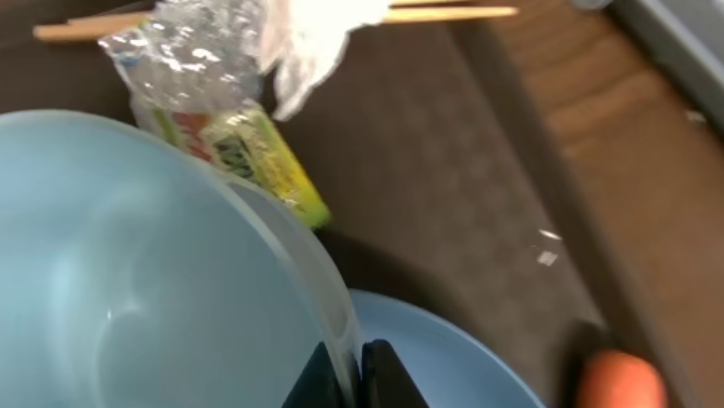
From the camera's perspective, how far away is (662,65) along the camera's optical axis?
0.880 feet

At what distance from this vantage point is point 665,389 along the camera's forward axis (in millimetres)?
221

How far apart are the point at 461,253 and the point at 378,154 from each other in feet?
0.206

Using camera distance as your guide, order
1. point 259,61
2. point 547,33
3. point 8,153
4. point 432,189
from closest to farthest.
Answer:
point 8,153 → point 259,61 → point 432,189 → point 547,33

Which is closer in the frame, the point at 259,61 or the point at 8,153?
the point at 8,153

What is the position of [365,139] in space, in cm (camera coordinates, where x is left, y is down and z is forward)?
(-0.2, -3.2, 24.1)

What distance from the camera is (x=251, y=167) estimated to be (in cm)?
22.3

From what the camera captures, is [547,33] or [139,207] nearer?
[139,207]

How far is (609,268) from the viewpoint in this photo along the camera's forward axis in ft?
0.768

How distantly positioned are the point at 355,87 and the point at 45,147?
161 mm

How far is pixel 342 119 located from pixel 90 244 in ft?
0.465

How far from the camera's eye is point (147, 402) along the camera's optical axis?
12.8cm

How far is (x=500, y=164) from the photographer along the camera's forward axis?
9.59 inches

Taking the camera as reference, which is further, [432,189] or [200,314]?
[432,189]

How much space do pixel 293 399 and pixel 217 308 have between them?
0.198ft

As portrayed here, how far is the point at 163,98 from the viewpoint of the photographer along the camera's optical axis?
0.703ft

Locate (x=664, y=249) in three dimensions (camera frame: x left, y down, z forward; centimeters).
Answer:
(-15.2, 2.3, 24.3)

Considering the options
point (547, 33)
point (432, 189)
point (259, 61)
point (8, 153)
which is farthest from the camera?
point (547, 33)

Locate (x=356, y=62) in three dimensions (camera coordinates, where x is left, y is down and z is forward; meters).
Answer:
(0.003, -0.074, 0.252)

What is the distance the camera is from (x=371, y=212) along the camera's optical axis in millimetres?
232

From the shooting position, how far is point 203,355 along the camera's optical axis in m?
0.125

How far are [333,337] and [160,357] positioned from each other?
66 millimetres
